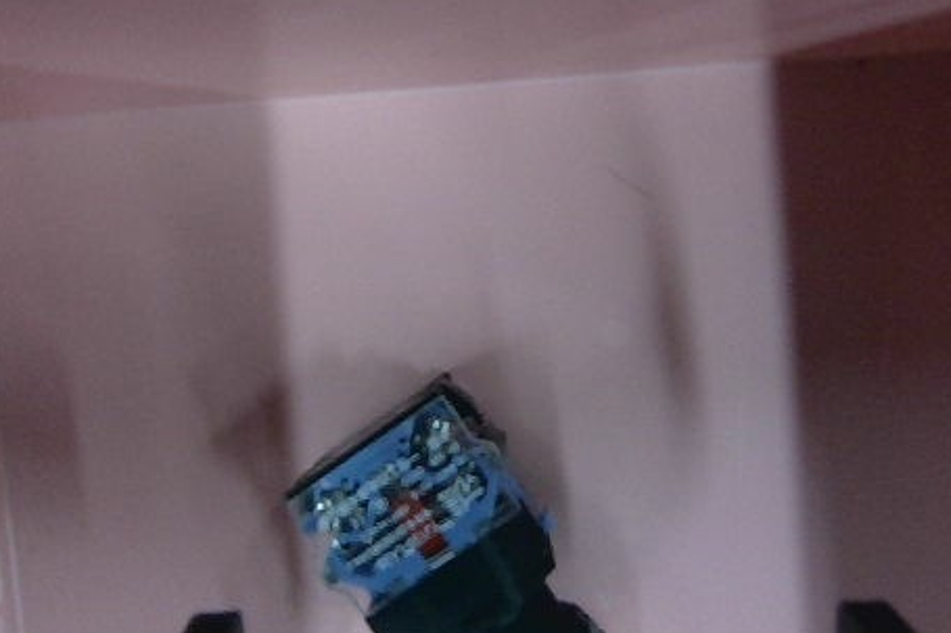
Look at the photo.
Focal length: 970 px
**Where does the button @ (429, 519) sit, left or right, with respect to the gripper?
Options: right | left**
left

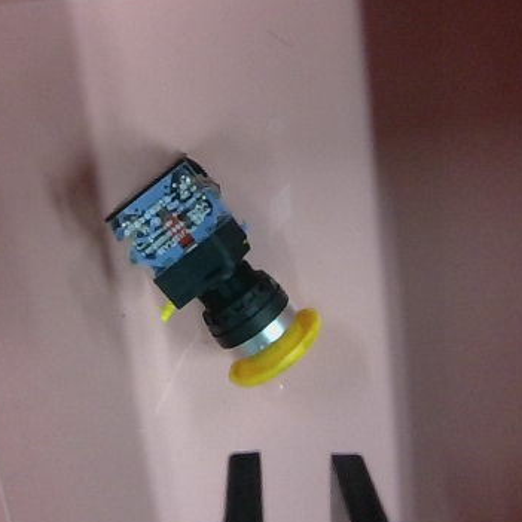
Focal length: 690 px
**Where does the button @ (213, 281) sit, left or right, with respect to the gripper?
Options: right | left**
left

